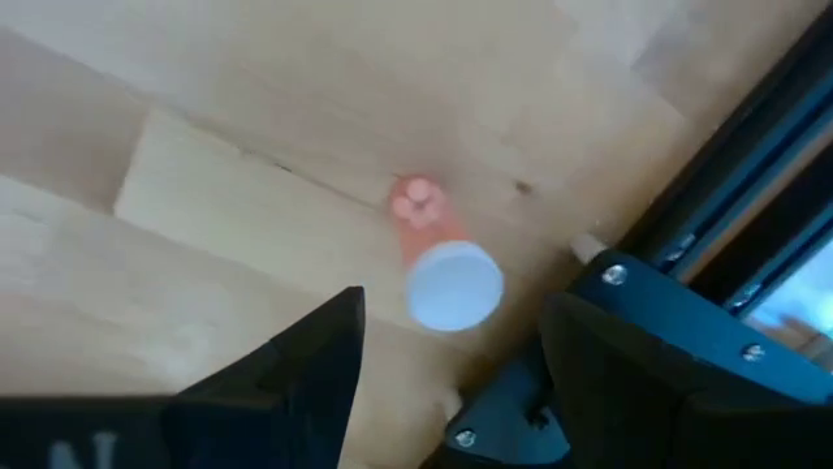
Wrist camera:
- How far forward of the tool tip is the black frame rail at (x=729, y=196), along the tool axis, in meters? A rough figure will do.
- About 0.07 m along the axis.
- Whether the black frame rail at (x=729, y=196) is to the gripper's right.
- yes
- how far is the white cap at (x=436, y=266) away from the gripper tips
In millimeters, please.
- Distance is 12 mm.
